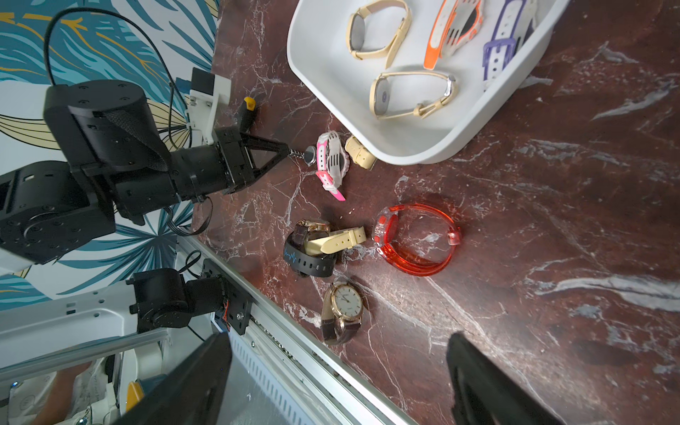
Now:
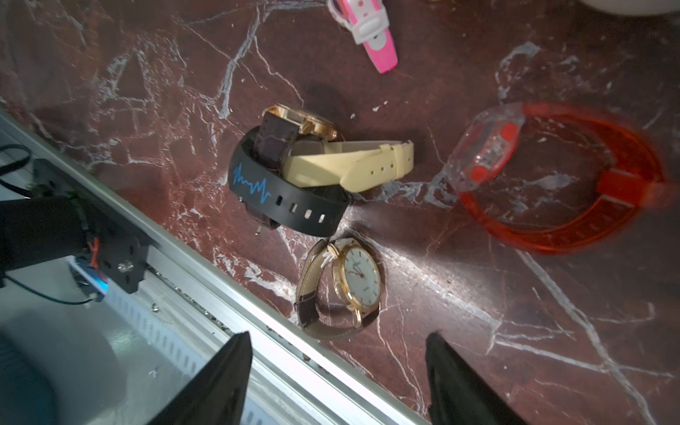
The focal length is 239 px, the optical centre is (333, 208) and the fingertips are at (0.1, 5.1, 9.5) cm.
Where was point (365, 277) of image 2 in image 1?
[350, 302]
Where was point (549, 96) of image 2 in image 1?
[418, 197]
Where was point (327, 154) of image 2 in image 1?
[322, 238]
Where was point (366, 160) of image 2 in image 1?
[333, 239]
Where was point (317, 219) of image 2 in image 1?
[322, 269]
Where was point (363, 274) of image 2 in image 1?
[349, 300]
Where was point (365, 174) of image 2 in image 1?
[333, 245]
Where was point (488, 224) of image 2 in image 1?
[396, 263]
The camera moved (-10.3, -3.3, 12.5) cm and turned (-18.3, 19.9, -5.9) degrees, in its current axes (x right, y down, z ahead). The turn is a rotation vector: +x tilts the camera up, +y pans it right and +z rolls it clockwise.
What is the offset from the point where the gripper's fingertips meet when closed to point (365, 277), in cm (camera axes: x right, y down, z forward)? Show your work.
Same point in image 1: (350, 302)
Lens distortion: small
With the camera's turn undone = (350, 302) rotated by (18.3, -19.9, 5.9) degrees = (261, 220)
Parallax in x = 261 - 365 = -104 px
Pixels from centre = 261 - 333 = -72 px
Depth = (focal length × move right - pixels from centre × move ahead) / parallax = (239 × (-10.3) - (-72) × 12.5) / (-104) = (-2461.7 - (-900)) / (-104) = -1561.7 / (-104) = 15.0 cm
Right of the camera ≈ 2.0 cm
Down from the camera ≈ 4.0 cm
Offset = (right, down, depth) - fingertips = (2.0, 4.0, 15.0) - (0.1, 5.1, 9.5) = (1.9, -1.1, 5.5) cm
Between the fingers? no
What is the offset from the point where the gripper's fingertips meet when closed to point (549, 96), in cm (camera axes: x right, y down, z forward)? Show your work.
Same point in image 1: (418, 197)
Lens distortion: small
With the camera's turn undone = (418, 197) rotated by (18.3, -19.9, 5.9) degrees = (338, 124)
Parallax in x = 338 - 549 = -211 px
Pixels from centre = 338 - 333 = 5 px
Depth = (focal length × move right - pixels from centre × move ahead) / parallax = (239 × (-10.3) - 5 × 12.5) / (-211) = (-2461.7 - 62.5) / (-211) = -2524.2 / (-211) = 12.0 cm
Right of the camera ≈ 10.9 cm
Down from the camera ≈ -5.2 cm
Offset = (right, down, depth) - fingertips = (10.9, -5.2, 12.0) - (0.1, 5.1, 9.5) = (10.8, -10.3, 2.5) cm
Between the fingers? no
